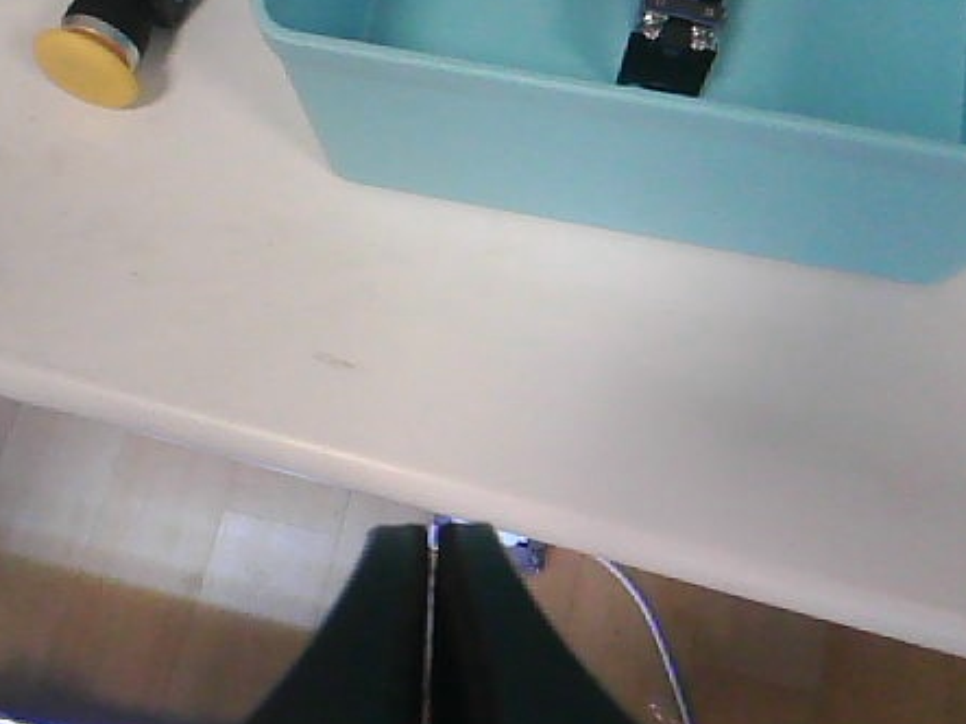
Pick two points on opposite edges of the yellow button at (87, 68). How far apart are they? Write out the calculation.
True size: about 3.6 cm
Edge pixels: (49, 30), (124, 106)
Apparent size = sqrt((124 - 49)^2 + (106 - 30)^2) = 107 px
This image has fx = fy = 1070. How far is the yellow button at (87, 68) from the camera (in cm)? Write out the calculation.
Depth = focal length * true size / apparent size = 1070 * 3.6 / 107 = 36.0 cm
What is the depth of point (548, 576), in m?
1.293
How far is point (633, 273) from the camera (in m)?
0.379
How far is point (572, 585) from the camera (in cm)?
129.0
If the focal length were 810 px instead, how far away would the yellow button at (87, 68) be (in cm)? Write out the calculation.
Depth = focal length * true size / apparent size = 810 * 3.6 / 107 = 27.3 cm
